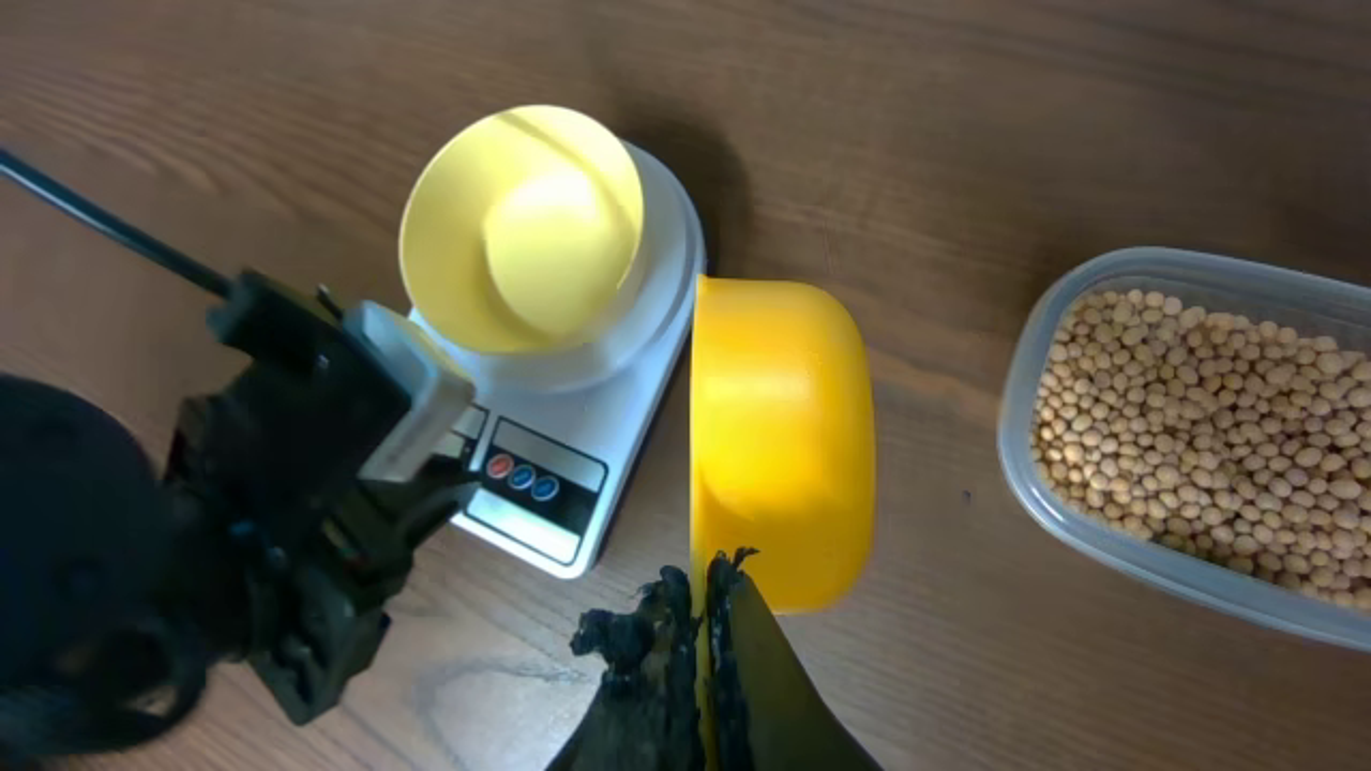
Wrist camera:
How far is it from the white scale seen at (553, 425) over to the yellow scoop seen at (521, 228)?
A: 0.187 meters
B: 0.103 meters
B
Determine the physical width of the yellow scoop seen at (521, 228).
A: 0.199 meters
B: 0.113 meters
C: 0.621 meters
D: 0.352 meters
B
